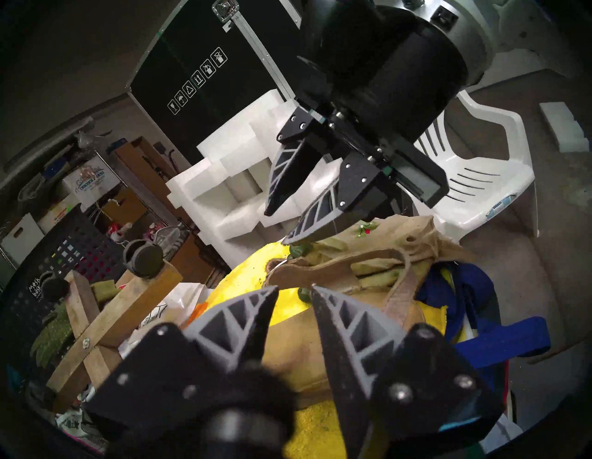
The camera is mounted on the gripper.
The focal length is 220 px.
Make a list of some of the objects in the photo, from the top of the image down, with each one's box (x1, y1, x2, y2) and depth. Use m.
white plastic chair: [411, 90, 539, 242], 0.785 m
brown cardboard box: [131, 137, 177, 178], 2.537 m
brown cardboard box: [115, 138, 192, 224], 2.286 m
white cardboard box: [63, 155, 120, 211], 1.625 m
brown cardboard box: [102, 187, 147, 226], 1.855 m
brown cardboard box: [170, 234, 213, 284], 1.769 m
white plastic bag: [118, 283, 212, 358], 0.375 m

